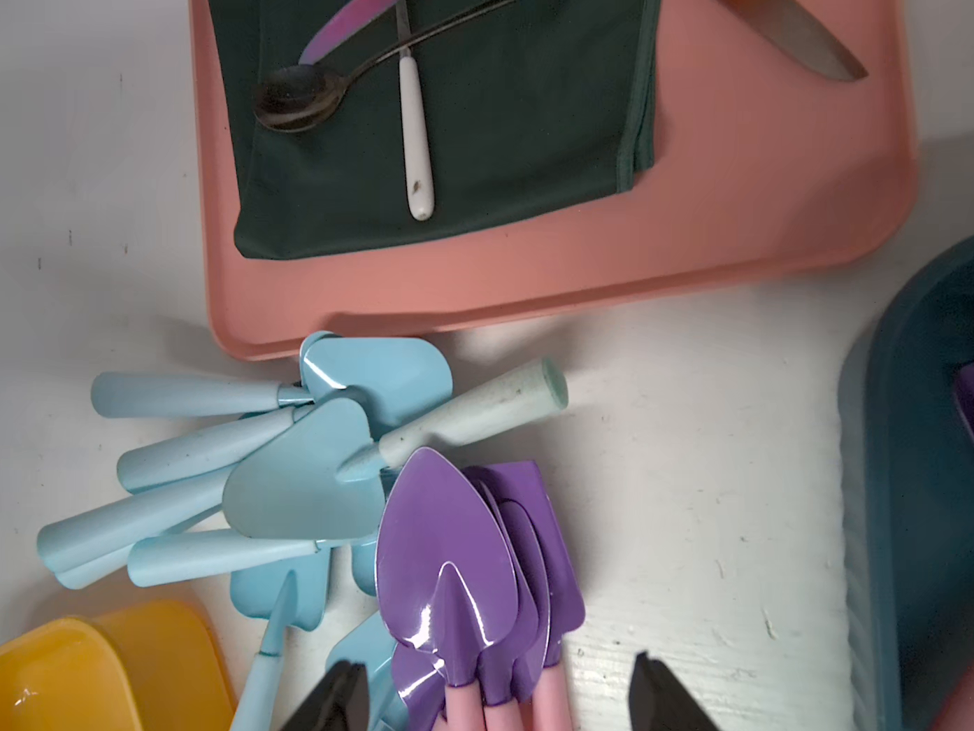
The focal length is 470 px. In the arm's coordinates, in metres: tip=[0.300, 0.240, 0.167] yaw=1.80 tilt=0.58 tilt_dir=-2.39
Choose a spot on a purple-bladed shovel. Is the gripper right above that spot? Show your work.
Purple-bladed shovel: at (447, 590)
Where the gripper would land: (590, 529)
Offset right in the picture: about -0.068 m
Offset up in the picture: about -0.028 m
Picture right, in the arm's axes = (cos(yaw), sin(yaw)) = (cos(1.80), sin(1.80)) = (-0.227, 0.974)
Picture up, in the arm's axes = (-sin(yaw), cos(yaw)) = (-0.974, -0.227)
Move = offset right * picture right + offset up * picture up = -0.068 * (-0.227, 0.974) + (-0.028) * (-0.974, -0.227) = (0.043, -0.060) m
New position = tip + move = (0.300, 0.240) + (0.043, -0.060) = (0.343, 0.180) m
Distance to move = sqrt(0.043^2 + (-0.060)^2) = 0.074 m
Lined up (within 0.02 m)? 0.074 >= 0.02, so no
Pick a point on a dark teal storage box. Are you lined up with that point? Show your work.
Dark teal storage box: at (936, 566)
Where the gripper would land: (590, 529)
Offset right in the picture: about 0.143 m
Offset up in the picture: about -0.005 m
Picture right, in the arm's axes = (cos(yaw), sin(yaw)) = (cos(1.80), sin(1.80)) = (-0.227, 0.974)
Picture up, in the arm's axes = (-sin(yaw), cos(yaw)) = (-0.974, -0.227)
Move = offset right * picture right + offset up * picture up = 0.143 * (-0.227, 0.974) + (-0.005) * (-0.974, -0.227) = (-0.028, 0.140) m
New position = tip + move = (0.300, 0.240) + (-0.028, 0.140) = (0.272, 0.380) m
Distance to move = sqrt((-0.028)^2 + 0.140^2) = 0.143 m
Lined up (within 0.02 m)? 0.143 >= 0.02, so no
